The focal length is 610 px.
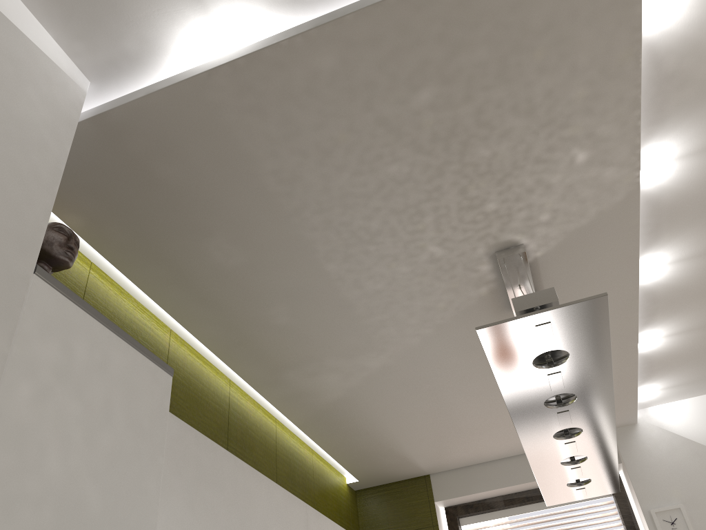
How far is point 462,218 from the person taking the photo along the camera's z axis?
87.8 inches

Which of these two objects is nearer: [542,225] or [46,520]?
[46,520]

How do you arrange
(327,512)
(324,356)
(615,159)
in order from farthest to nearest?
(327,512)
(324,356)
(615,159)

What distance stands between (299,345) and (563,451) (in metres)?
1.20

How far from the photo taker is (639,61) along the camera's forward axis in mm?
1769

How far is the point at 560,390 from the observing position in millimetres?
1856

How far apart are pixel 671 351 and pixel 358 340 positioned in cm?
182

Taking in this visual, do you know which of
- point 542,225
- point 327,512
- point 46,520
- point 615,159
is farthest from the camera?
point 327,512

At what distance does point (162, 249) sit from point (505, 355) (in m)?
1.27

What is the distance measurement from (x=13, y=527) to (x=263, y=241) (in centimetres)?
129

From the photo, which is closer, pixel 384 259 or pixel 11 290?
pixel 11 290

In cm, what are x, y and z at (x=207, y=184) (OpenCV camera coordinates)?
(-47, -26, 199)

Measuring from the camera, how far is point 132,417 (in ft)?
4.94

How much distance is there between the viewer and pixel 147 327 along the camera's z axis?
8.25 feet

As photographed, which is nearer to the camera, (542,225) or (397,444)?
(542,225)

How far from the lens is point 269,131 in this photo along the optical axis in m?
1.84

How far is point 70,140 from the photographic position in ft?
5.20

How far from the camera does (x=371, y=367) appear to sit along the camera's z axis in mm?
3028

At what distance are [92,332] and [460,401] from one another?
240cm

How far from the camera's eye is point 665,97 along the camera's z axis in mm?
1992

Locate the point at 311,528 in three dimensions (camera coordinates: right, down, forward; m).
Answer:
(-0.18, 1.15, 2.67)

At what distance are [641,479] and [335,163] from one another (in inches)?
118

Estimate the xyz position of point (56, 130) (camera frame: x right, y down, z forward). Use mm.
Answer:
(-747, -338, 1543)
